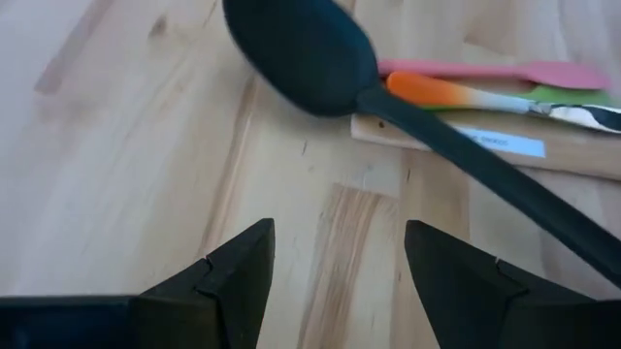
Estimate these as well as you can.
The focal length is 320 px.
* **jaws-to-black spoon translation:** left 1.6 centimeters, up 6.7 centimeters, forward 9.8 centimeters
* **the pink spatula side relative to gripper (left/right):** right
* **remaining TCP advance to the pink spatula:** 15.6 centimeters
